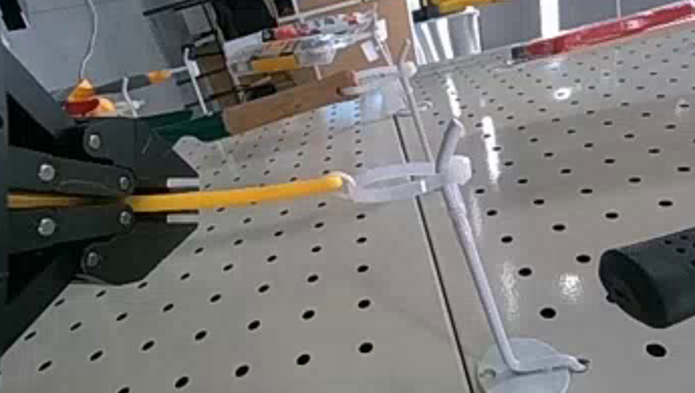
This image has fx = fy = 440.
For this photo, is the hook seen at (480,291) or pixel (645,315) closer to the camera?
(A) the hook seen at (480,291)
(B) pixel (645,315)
B
